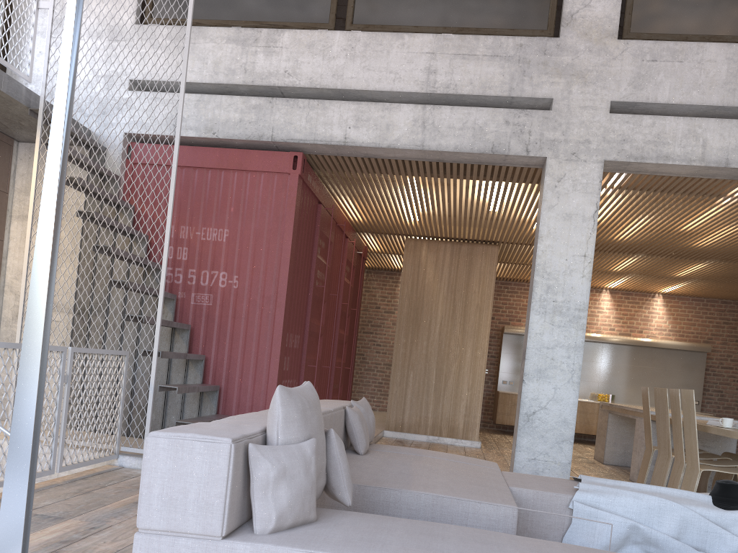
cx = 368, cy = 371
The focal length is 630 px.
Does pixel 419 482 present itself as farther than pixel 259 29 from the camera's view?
No

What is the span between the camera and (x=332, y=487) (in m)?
2.86

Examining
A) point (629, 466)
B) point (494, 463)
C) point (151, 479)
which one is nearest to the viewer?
point (151, 479)

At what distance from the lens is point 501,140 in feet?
19.9

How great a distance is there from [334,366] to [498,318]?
5650 mm

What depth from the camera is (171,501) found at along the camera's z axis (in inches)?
88.2

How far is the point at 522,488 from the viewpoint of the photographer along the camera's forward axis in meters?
3.95

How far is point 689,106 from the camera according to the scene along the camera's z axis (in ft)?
19.3

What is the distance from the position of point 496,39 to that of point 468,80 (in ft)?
1.51

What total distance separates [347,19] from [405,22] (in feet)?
1.93

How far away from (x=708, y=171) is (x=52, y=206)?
5.73 meters

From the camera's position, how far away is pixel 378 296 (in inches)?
558

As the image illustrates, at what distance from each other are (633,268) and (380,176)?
581 cm

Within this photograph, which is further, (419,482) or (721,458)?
(721,458)

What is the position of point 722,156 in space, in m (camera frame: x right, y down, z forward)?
(3.24, -1.97, 5.79)

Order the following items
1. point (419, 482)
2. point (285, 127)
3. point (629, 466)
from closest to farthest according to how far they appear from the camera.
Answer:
1. point (419, 482)
2. point (285, 127)
3. point (629, 466)

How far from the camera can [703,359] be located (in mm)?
12832

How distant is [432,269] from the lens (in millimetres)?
10040

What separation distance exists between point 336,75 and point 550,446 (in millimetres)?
4195

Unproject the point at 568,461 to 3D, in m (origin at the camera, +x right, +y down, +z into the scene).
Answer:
(1.88, 0.85, 5.96)

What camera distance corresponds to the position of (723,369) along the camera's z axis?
13180mm

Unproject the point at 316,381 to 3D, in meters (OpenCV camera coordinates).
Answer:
(-0.69, 0.13, 8.20)
